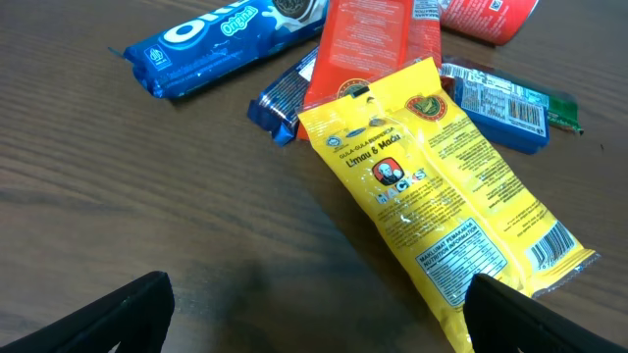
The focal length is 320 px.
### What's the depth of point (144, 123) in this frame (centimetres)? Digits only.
21.5

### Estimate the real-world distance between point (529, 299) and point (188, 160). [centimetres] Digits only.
19.1

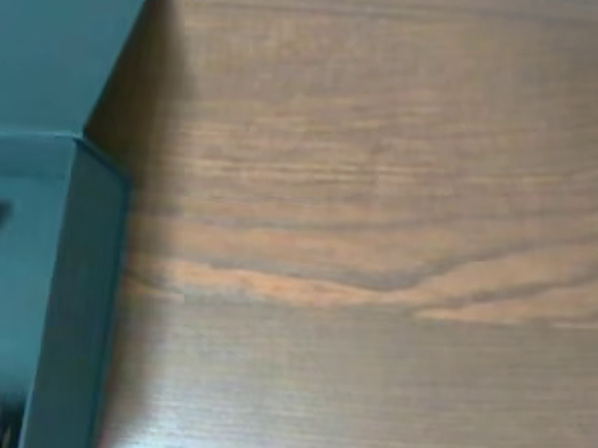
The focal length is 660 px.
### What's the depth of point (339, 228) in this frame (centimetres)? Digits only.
40.0

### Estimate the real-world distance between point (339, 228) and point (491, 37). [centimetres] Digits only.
15.8

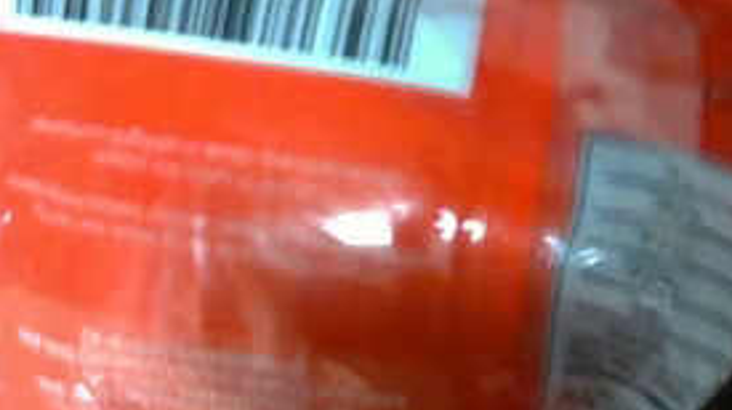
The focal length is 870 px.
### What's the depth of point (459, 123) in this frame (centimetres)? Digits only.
8.6

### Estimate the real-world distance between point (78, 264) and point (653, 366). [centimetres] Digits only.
6.1

